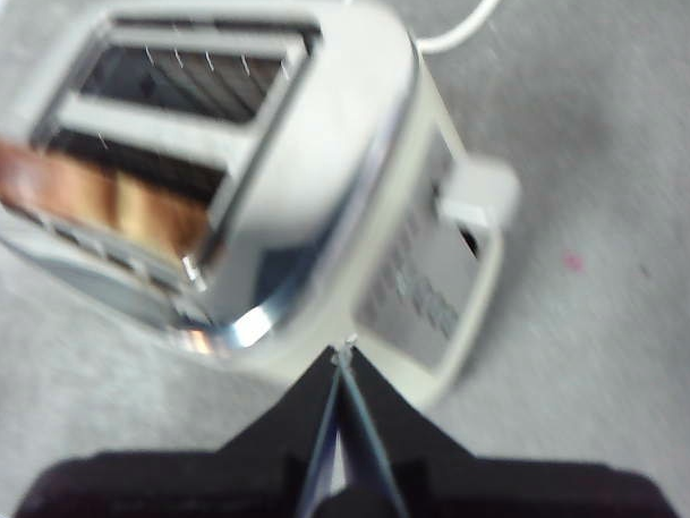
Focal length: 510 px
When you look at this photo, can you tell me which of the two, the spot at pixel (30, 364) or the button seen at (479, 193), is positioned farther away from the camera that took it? I'd go with the spot at pixel (30, 364).
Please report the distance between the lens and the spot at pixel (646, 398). 26.5 cm, roughly.
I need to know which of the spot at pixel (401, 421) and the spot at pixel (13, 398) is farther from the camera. The spot at pixel (13, 398) is farther.
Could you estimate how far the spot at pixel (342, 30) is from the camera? About 19.7 cm from the camera.
